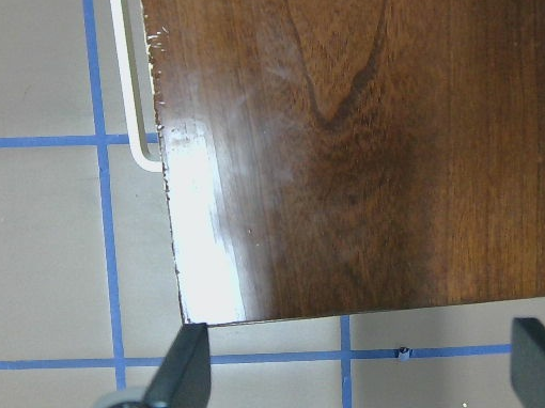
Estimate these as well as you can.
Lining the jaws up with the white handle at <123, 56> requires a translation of 14.7 centimeters left and 10.3 centimeters up.
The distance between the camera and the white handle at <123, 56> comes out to 33.9 centimeters.
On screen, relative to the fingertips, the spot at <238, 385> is lower.
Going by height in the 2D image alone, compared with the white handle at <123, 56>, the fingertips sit lower.
